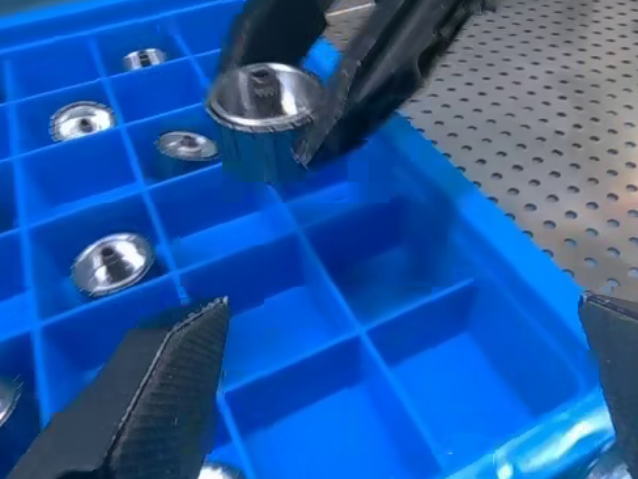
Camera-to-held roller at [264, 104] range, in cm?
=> 16.5 centimeters
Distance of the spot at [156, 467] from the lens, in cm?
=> 6.8 centimeters
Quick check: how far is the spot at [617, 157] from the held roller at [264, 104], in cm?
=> 28.0 centimeters
